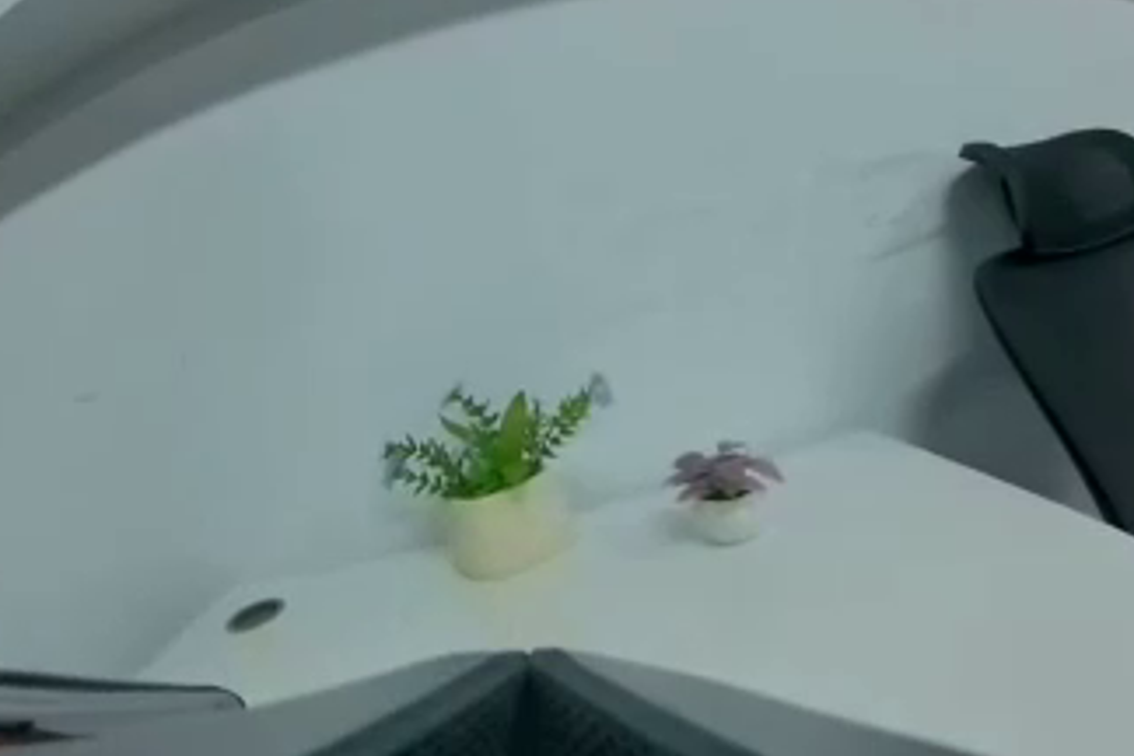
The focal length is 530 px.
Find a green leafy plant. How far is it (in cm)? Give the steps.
Pixel: (488, 449)
Opposite edges: (381, 449), (573, 434)
Size in pixels = √((573 − 381)² + (449 − 434)²) = 193 px
Physical size ≈ 18.9 cm
Depth = focal length × physical size ÷ size in pixels = 530 × 18.9 ÷ 193 = 51.9 cm
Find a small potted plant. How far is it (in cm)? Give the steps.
Pixel: (722, 484)
Opposite edges: (673, 468), (758, 508)
Size in pixels = √((758 − 673)² + (508 − 468)²) = 94 px
Physical size ≈ 7.7 cm
Depth = focal length × physical size ÷ size in pixels = 530 × 7.7 ÷ 94 = 43.4 cm
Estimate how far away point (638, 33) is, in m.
0.527
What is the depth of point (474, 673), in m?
0.097
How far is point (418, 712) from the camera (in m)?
0.080
